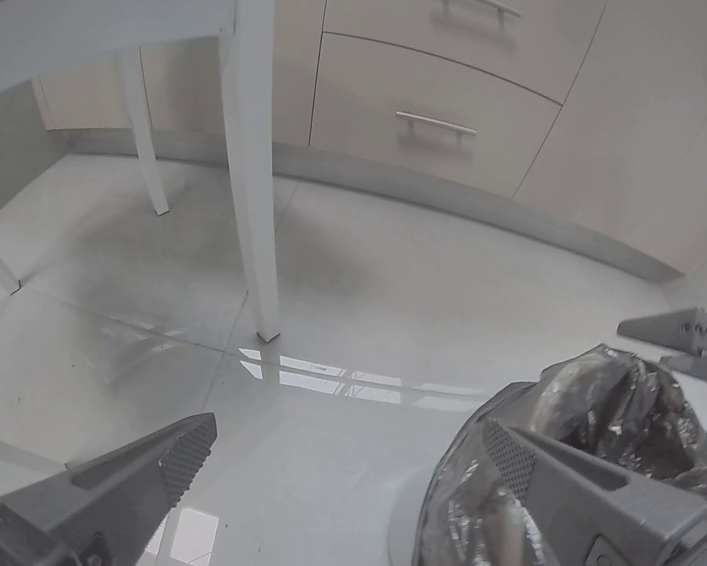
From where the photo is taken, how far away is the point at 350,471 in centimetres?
30.1

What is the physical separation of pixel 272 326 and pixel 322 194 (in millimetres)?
389

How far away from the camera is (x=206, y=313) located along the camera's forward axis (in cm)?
39.8

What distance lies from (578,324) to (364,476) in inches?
21.77

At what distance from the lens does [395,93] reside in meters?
0.46

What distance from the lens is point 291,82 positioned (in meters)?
0.46

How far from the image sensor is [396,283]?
512mm

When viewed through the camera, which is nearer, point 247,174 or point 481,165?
point 247,174

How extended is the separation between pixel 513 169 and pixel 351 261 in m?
0.39

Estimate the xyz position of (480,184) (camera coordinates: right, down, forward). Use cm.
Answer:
(27.5, -21.0, 57.5)

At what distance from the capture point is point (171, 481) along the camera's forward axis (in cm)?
6.3

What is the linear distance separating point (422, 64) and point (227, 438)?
0.63 metres

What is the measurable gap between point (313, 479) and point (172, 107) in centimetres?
72.3

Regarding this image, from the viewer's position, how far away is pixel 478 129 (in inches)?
19.16

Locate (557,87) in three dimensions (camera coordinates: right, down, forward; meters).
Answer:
(0.374, -0.352, 0.394)

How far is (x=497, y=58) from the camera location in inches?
15.09

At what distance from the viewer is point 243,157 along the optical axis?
18.8 cm

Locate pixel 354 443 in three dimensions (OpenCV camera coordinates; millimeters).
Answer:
(2, 195, 323)

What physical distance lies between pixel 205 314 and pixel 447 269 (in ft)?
1.46

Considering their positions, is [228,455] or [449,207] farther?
[449,207]

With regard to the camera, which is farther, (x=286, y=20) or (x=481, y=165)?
(x=481, y=165)

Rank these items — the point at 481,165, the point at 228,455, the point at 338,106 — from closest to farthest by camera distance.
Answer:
the point at 228,455, the point at 338,106, the point at 481,165

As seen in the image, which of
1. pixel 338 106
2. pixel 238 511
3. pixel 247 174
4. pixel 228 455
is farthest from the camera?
pixel 338 106
